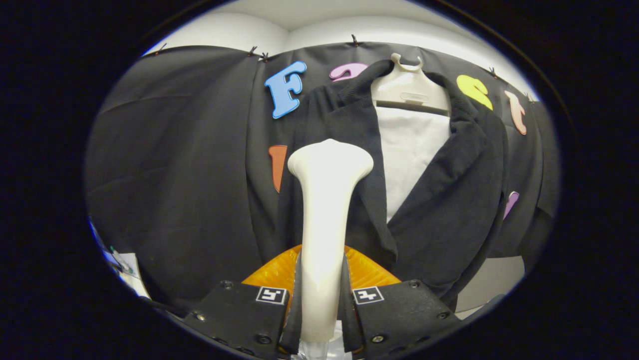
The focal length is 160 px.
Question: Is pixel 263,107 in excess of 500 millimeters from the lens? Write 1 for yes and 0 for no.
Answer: 1

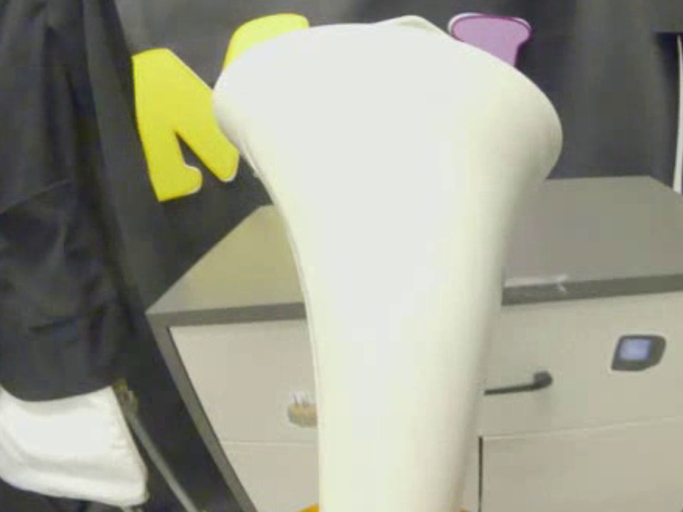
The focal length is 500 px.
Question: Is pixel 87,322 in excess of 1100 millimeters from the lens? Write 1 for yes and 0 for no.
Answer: 0

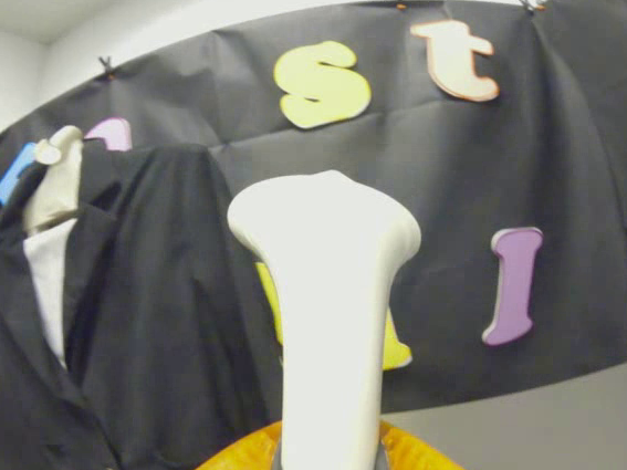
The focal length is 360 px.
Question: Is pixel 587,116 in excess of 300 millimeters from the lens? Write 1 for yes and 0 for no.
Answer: 1

